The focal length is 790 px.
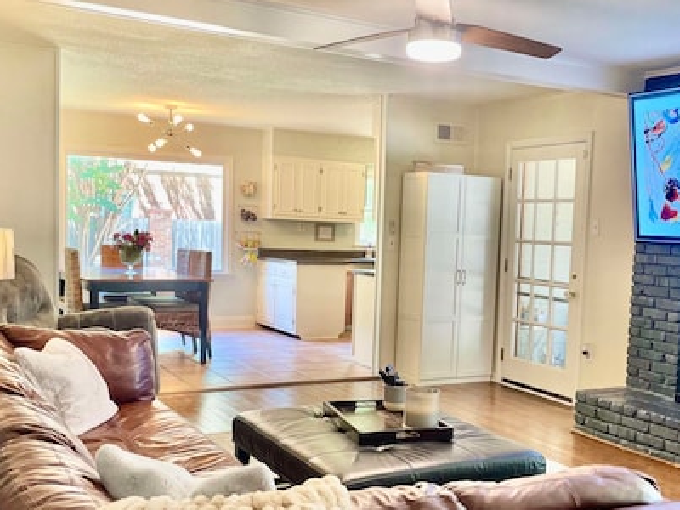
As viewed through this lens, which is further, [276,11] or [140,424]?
[276,11]

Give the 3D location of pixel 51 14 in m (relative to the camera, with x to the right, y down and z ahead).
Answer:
(-1.58, -1.32, 4.60)

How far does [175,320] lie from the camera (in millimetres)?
7252

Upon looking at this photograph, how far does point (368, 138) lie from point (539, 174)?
3.77m

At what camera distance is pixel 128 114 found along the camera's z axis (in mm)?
8989

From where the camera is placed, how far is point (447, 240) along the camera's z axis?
21.6 ft

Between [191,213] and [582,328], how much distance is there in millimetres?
5261

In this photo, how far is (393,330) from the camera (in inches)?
268

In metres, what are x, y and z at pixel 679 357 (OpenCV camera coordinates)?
(2.22, 0.67, 5.00)

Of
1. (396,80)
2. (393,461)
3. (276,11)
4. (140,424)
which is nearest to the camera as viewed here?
(393,461)

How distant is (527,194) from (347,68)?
193 centimetres

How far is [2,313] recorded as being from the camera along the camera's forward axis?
4686mm

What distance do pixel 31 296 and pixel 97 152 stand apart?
442cm

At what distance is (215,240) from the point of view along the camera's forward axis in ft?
31.9

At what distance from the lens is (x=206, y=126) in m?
9.40

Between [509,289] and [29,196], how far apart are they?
380cm

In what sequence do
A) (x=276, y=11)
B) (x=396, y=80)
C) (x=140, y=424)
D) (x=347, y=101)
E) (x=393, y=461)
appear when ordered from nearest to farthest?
(x=393, y=461)
(x=140, y=424)
(x=276, y=11)
(x=396, y=80)
(x=347, y=101)

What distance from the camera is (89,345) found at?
4001 mm

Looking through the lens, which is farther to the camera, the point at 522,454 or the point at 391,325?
the point at 391,325

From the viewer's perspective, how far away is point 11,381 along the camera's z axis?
254 centimetres

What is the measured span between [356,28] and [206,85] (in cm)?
250

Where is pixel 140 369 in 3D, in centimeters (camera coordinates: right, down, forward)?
(-101, 58, 408)

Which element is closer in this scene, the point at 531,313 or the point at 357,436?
the point at 357,436
